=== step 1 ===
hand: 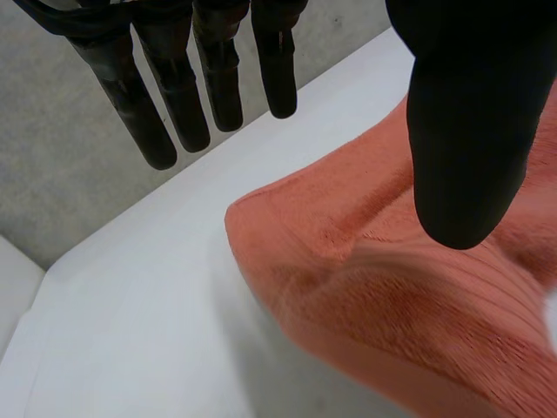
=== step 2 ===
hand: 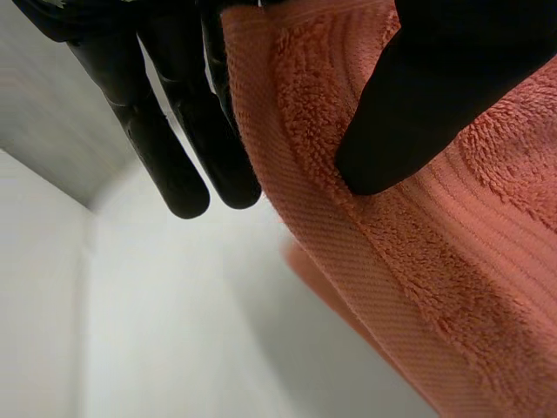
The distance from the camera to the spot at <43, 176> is 58cm.
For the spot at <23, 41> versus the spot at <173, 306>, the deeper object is the spot at <23, 41>.
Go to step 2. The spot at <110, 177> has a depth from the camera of 62cm.
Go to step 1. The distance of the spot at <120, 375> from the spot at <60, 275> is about 35cm.
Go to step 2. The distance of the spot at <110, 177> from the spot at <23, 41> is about 23cm.
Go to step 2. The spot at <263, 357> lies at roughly 23cm from the camera.
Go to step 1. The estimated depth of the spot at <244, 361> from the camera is 23cm.
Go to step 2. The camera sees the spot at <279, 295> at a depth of 26cm.
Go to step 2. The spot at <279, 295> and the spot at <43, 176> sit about 53cm from each other.
